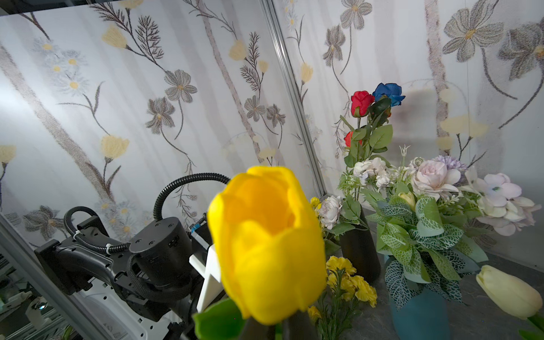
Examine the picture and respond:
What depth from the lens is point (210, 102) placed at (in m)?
0.756

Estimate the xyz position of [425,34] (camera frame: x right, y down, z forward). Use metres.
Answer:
(0.358, -0.292, 0.459)

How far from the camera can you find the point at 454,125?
486 millimetres

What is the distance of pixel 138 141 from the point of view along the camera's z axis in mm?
663

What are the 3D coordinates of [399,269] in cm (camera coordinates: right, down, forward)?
(19.1, 15.2, 29.8)

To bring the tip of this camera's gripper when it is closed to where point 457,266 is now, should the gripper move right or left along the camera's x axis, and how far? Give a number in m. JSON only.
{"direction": "right", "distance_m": 0.247}

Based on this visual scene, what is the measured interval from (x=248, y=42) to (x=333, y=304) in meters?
0.895

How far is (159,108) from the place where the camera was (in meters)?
0.678

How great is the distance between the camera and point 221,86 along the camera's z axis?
0.768 metres

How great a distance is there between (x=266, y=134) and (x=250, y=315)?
835 millimetres

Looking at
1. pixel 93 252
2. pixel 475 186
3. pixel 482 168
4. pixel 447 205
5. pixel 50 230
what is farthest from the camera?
pixel 50 230

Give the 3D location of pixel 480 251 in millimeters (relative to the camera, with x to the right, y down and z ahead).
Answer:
(266, 106, 249)

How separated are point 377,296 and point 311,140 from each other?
91.2cm

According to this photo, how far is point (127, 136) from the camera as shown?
25.44 inches

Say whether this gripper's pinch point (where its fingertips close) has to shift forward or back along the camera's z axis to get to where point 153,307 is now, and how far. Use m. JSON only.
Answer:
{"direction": "forward", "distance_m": 0.158}

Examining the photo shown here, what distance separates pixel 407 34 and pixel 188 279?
2.149ft

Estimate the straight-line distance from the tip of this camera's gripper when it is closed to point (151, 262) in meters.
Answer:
0.200

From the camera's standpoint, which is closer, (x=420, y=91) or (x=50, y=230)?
(x=420, y=91)

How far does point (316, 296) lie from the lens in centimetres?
7.7

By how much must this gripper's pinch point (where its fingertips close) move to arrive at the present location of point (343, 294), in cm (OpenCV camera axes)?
(17.6, 26.3, 40.3)

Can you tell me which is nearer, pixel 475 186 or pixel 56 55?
pixel 475 186

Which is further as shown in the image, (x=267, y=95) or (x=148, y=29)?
(x=267, y=95)

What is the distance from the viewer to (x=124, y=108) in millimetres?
634

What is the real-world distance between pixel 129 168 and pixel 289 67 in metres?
0.738

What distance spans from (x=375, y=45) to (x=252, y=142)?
0.545 metres

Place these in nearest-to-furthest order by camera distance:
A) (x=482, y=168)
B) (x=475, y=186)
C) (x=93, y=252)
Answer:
(x=475, y=186) < (x=93, y=252) < (x=482, y=168)

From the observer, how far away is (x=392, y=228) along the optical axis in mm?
283
